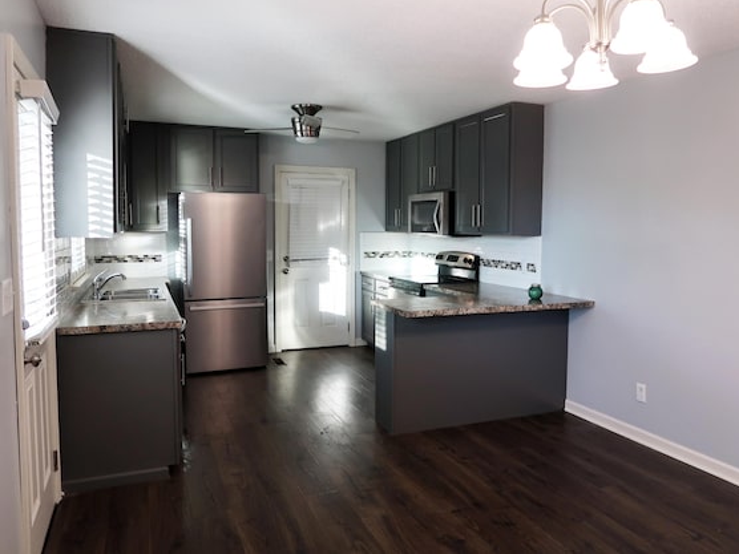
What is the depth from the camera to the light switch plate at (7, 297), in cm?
186.7
